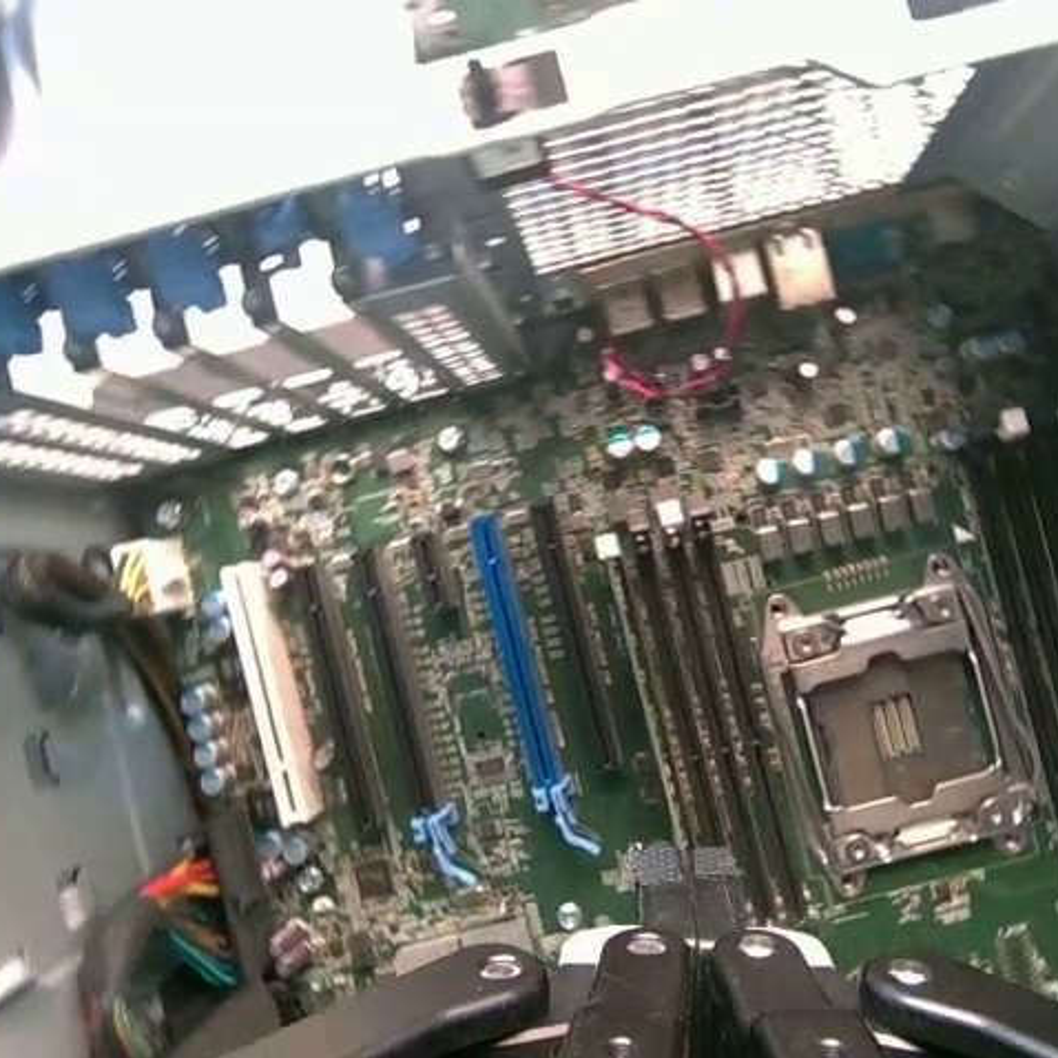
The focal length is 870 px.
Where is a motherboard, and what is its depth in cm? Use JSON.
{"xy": [552, 647], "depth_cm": 29.8}
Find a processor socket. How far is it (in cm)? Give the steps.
Location: (897, 747)
Edges: (863, 604), (930, 852)
Span in the image = √((930 − 863)² + (852 − 604)²) = 257 px
Physical span ≈ 8.5 cm
Depth = focal length × physical span ÷ span in the image = 870 × 8.5 ÷ 257 = 28.8 cm
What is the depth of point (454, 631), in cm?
29.9
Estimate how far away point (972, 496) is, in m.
0.30
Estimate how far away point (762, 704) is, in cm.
29.5
